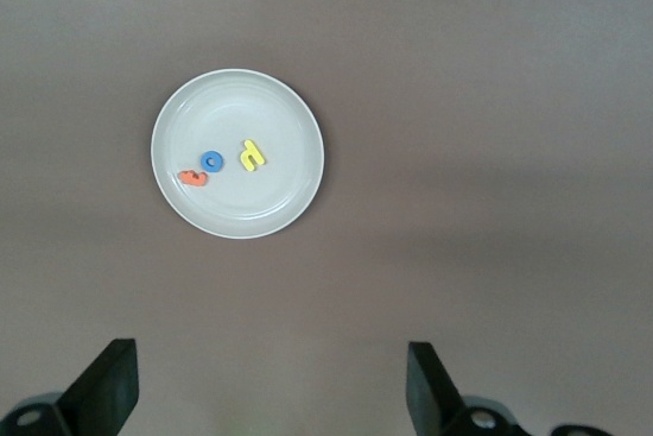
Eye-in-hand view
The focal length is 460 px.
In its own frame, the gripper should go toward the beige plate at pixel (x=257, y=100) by 43 mm left and 113 mm up.
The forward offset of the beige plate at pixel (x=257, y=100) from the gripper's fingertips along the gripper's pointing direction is 380 mm.
